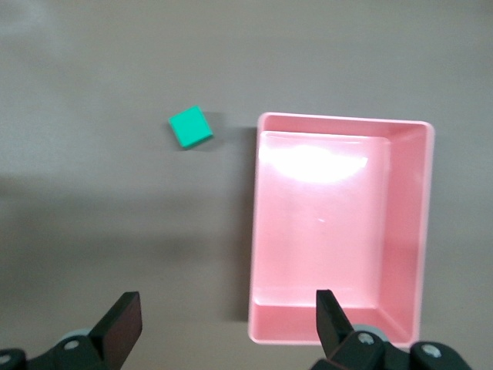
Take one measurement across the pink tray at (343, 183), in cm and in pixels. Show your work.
Actual size ≈ 25.7 cm
Opposite edges: (254, 227), (425, 237)
Size in pixels = √((425 − 254)² + (237 − 227)²) = 171 px
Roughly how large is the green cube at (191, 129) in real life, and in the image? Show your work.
Actual size ≈ 5.1 cm
Opposite edges: (182, 111), (198, 142)
Size in pixels = √((198 − 182)² + (142 − 111)²) = 35 px
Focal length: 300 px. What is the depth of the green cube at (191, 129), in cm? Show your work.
Depth = focal length × actual size ÷ size in pixels = 300 × 5.1 ÷ 35 = 43.7 cm
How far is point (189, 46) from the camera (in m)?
0.486
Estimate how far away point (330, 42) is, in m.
0.494
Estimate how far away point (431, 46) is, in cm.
50.0
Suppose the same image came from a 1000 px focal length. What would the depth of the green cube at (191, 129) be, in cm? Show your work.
Depth = focal length × actual size ÷ size in pixels = 1000 × 5.1 ÷ 35 = 145.7 cm
